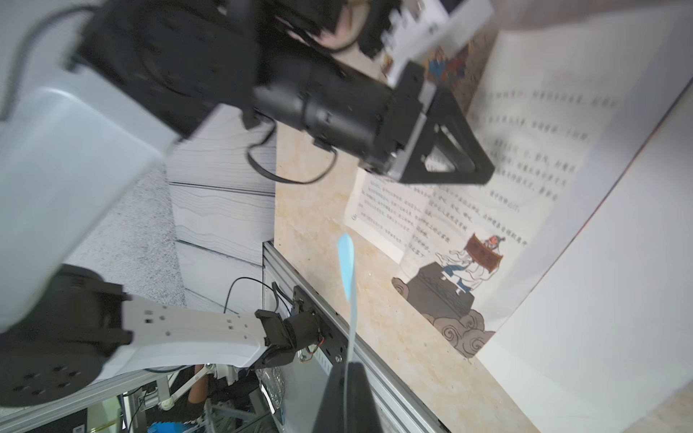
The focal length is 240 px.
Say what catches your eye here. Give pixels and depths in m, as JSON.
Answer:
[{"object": "note", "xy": [381, 217], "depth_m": 0.328}]

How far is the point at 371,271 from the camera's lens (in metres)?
0.358

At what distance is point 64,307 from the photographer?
0.206 meters

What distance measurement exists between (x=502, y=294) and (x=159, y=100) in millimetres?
291

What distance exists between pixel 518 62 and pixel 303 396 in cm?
69.1

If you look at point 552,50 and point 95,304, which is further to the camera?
point 95,304

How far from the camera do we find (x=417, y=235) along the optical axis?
286 millimetres

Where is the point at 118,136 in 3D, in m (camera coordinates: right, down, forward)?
(-0.126, -0.047, 0.135)

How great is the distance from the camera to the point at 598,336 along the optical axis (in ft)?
0.574

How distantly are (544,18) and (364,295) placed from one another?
0.338 m

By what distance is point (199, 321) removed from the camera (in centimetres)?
32.6

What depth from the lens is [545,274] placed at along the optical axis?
0.195 meters

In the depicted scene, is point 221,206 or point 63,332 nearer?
point 63,332

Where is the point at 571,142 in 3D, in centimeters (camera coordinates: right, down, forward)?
(16.3, -5.6, 17.3)

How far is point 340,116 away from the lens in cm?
16.8

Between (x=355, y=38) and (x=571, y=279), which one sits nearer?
(x=355, y=38)

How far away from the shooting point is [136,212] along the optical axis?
0.510 metres

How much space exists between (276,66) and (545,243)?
235 millimetres
